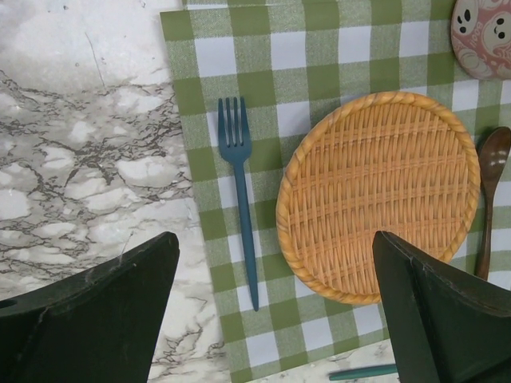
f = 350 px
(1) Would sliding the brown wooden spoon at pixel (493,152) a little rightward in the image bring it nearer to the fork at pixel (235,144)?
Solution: no
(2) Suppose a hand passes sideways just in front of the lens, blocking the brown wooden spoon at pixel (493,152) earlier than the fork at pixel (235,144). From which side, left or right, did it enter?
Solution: right
